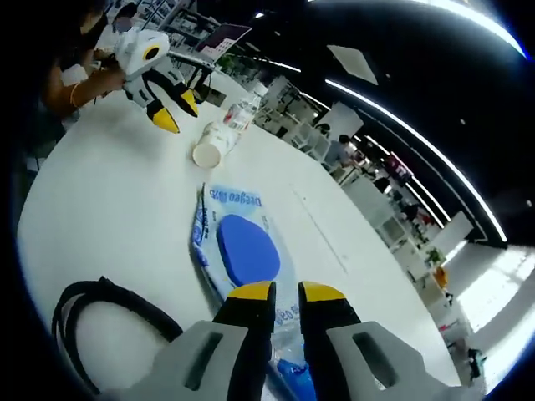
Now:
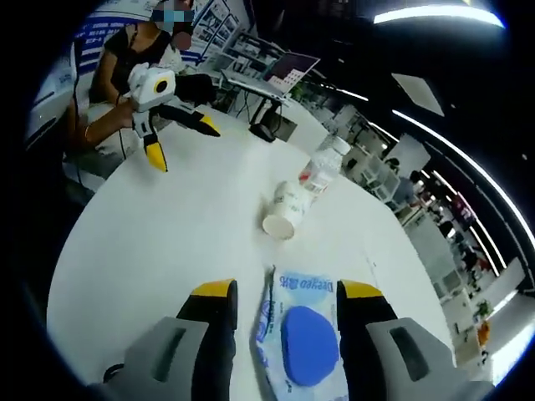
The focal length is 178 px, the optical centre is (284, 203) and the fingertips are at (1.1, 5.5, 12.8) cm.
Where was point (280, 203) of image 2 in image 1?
[206, 135]
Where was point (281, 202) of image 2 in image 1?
[207, 135]
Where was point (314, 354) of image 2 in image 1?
[254, 257]
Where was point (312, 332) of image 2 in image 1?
[247, 237]
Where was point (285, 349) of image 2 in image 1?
[223, 252]
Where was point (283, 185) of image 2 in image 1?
[210, 124]
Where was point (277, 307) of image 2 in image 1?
[210, 215]
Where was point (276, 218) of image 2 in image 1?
[203, 146]
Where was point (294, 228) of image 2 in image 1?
[220, 154]
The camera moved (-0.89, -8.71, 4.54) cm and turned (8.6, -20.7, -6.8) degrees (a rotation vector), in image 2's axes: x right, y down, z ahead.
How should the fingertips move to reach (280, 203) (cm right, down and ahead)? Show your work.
Match in image 1: (206, 135)
Lens distortion: too large to triangulate
Estimated depth ~ 27.9 cm
Right of the camera = (x - centre x) * depth / focal length = (280 - 284) * 27.9 / 178 = -0.6 cm
Down from the camera = (y - centre y) * depth / focal length = (203 - 203) * 27.9 / 178 = 0.0 cm
Offset = (right, down, depth) - fingertips = (-0.6, 0.0, 27.9) - (1.1, 5.5, 12.8) = (-1.7, -5.5, 15.1) cm
Between the fingers? no
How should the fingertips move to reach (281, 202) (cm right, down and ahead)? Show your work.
Match in image 1: (207, 135)
Lens distortion: too large to triangulate
Estimated depth ~ 28.0 cm
Right of the camera = (x - centre x) * depth / focal length = (281 - 284) * 28.0 / 178 = -0.5 cm
Down from the camera = (y - centre y) * depth / focal length = (202 - 203) * 28.0 / 178 = -0.2 cm
Offset = (right, down, depth) - fingertips = (-0.5, -0.2, 28.0) - (1.1, 5.5, 12.8) = (-1.6, -5.7, 15.2) cm
Between the fingers? no
